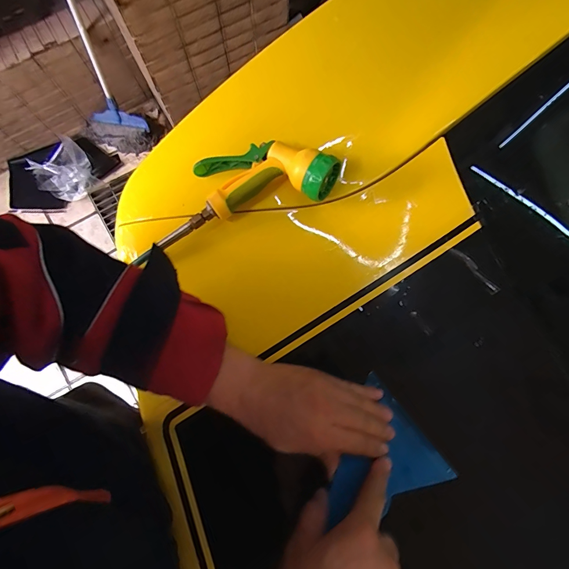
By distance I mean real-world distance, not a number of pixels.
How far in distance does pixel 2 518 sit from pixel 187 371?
161mm

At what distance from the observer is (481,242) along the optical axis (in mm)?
423

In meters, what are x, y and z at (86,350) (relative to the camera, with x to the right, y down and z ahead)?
(-0.185, 0.062, 0.328)

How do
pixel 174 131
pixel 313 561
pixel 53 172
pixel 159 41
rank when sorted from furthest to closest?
pixel 53 172 > pixel 159 41 > pixel 174 131 > pixel 313 561

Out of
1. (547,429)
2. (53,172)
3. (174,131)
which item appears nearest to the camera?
(547,429)

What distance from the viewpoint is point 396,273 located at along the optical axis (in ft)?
1.461

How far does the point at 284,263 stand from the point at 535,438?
36.1 cm

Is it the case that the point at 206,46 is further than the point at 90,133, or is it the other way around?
the point at 90,133

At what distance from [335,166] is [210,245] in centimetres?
19.6

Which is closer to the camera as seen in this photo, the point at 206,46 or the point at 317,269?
the point at 317,269

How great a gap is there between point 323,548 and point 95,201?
189.2 centimetres

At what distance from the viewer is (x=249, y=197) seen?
1.505ft

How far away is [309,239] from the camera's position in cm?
47.1

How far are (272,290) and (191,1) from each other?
120.5cm

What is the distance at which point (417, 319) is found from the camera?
1.412ft

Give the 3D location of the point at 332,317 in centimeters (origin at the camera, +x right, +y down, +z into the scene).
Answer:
(6.1, 4.1, 44.1)

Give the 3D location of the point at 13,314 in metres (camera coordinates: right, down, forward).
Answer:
(-0.206, 0.023, 0.266)

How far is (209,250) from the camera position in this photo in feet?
1.583

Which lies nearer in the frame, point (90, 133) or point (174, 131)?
point (174, 131)

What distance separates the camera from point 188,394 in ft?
1.109

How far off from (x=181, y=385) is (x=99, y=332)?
9.0 centimetres

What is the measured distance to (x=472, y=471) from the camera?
1.340ft

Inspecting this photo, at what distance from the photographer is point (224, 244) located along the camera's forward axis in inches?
18.99
